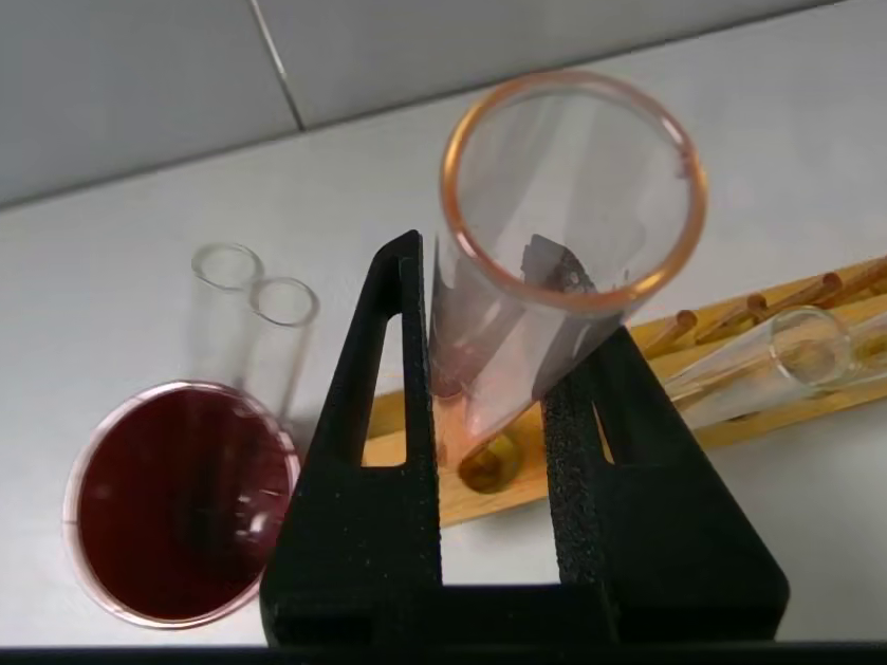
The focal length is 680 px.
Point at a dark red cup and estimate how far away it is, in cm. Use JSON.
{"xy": [186, 470], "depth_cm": 28.2}
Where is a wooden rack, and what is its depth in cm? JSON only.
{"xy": [876, 285], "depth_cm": 26.7}
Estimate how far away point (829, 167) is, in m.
0.359
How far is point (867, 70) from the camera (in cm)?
37.8
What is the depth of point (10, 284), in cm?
36.4
